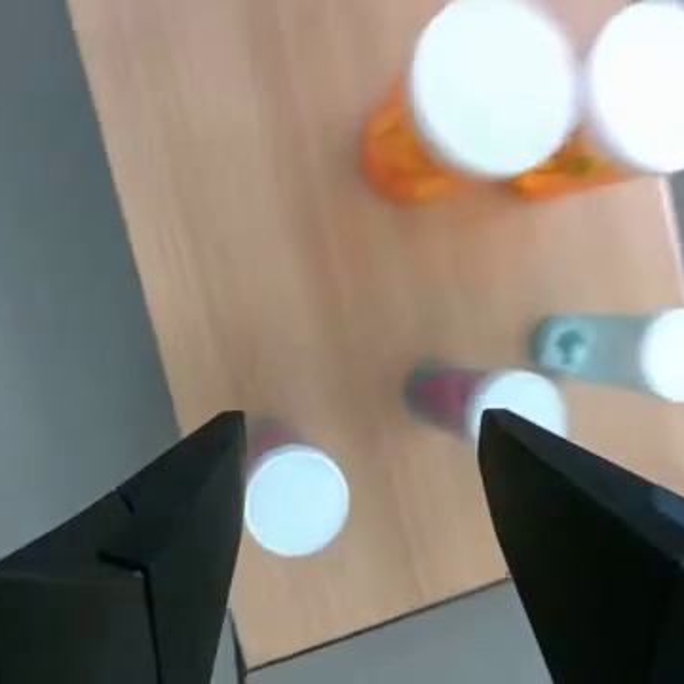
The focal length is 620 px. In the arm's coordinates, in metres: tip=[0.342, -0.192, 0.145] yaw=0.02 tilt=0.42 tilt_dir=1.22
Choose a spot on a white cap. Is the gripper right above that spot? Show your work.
White cap: pixel (494, 63)
Where the gripper would land: (298, 407)
Offset right in the image ≈ 0.038 m
Offset up in the image ≈ 0.088 m
Image right, in the arm's axes = (cos(yaw), sin(yaw)) = (cos(0.02), sin(0.02)) = (1.000, 0.020)
Image up, in the arm's axes = (-sin(yaw), cos(yaw)) = (-0.020, 1.000)
Move = offset right × image right + offset up × image up = 0.038 × (1.000, 0.020) + 0.088 × (-0.020, 1.000) = (0.036, 0.089) m
New position = tip + move = (0.342, -0.192) + (0.036, 0.089) = (0.378, -0.103) m
Distance to move = √(0.036² + 0.089²) = 0.096 m
Lined up (within 0.02 m)? 0.096 ≥ 0.02, so no
